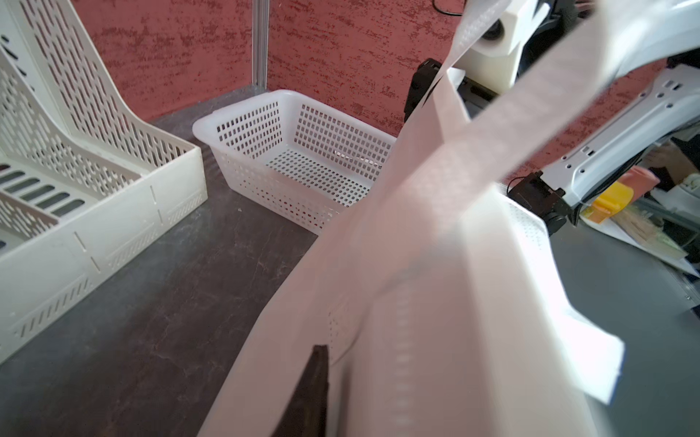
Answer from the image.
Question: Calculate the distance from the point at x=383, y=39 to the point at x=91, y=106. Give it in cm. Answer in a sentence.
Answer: Measured point to point, the point at x=383, y=39 and the point at x=91, y=106 are 62.2 centimetres apart.

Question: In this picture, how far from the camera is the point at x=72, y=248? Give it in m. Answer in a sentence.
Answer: The point at x=72, y=248 sits 0.231 metres from the camera.

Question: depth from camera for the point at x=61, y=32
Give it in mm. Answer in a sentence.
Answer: The depth of the point at x=61, y=32 is 301 millimetres.

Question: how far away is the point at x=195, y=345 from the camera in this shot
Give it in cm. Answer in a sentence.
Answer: The point at x=195, y=345 lies at roughly 25.9 centimetres from the camera.

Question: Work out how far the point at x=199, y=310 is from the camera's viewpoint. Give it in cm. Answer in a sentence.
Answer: The point at x=199, y=310 lies at roughly 28.2 centimetres from the camera.

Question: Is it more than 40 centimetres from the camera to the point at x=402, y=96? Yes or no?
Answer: Yes.

